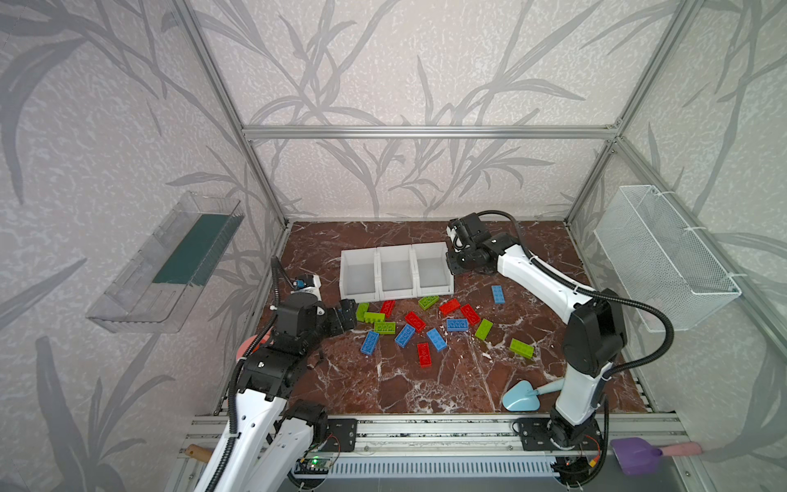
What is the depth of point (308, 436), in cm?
62.1
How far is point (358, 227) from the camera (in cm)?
121.3
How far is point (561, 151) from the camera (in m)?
1.046
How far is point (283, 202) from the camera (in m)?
1.200
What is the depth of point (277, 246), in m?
1.205
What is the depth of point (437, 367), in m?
0.861
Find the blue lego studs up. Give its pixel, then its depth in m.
(437, 341), 0.893 m
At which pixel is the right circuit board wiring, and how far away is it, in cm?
(574, 471), 73.3 cm
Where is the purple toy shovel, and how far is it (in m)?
(635, 456), 0.714 m
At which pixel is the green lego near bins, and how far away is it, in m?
(427, 302), 0.973 m
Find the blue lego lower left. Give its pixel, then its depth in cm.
(369, 344), 88.3 cm
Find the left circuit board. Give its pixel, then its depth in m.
(301, 464), 0.711 m
